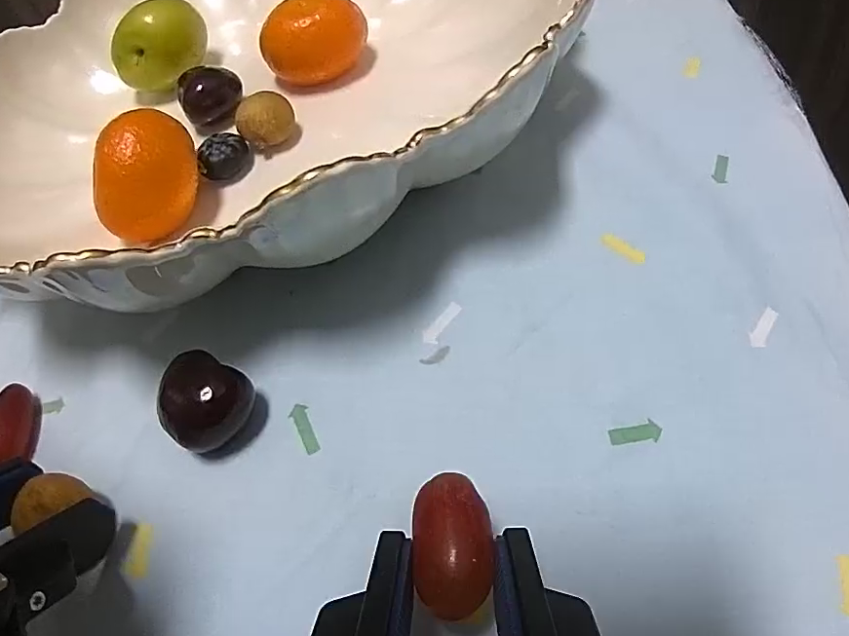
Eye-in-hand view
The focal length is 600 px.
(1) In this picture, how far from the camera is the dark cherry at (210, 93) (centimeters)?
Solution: 21.1
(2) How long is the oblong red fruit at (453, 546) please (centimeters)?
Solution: 3.2
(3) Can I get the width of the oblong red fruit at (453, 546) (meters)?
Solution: 0.016
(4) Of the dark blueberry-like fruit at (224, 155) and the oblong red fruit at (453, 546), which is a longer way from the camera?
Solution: dark blueberry-like fruit
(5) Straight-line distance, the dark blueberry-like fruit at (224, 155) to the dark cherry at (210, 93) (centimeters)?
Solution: 3.8
